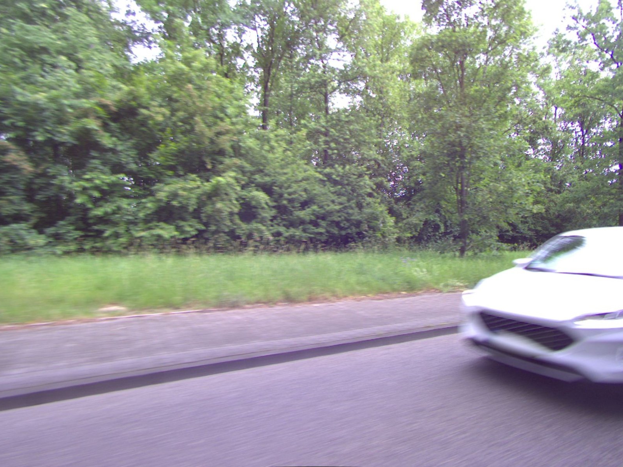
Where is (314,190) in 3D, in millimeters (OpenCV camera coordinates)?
(162, -1923, 17789)

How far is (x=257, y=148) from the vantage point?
16.7 m

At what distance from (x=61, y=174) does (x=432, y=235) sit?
64.7 ft

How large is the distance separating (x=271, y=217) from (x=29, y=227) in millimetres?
9069

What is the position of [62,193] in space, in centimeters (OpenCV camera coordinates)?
(-817, -128, 1277)

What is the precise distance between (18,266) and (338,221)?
1284cm

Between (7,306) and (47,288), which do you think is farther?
(47,288)

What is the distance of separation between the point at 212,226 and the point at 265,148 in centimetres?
452

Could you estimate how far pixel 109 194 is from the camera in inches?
630

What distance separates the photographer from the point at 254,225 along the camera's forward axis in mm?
14612

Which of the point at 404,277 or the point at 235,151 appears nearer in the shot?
the point at 404,277

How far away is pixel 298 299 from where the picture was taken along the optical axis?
8113 millimetres

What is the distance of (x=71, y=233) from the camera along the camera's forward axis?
42.5 ft

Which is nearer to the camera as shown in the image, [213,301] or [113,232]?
[213,301]

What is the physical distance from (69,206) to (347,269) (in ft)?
37.9

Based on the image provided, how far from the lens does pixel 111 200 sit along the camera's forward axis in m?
13.3

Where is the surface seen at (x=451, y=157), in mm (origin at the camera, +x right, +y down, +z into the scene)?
(5348, -2807, 14556)

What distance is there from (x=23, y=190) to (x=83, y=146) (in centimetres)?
259

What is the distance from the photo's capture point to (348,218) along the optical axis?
19.5m

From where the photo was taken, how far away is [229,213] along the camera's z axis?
47.5ft

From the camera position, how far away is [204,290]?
797 centimetres

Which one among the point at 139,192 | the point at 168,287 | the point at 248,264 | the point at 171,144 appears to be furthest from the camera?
the point at 139,192

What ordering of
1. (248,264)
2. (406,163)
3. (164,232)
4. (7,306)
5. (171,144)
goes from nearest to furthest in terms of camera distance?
(7,306)
(248,264)
(164,232)
(171,144)
(406,163)
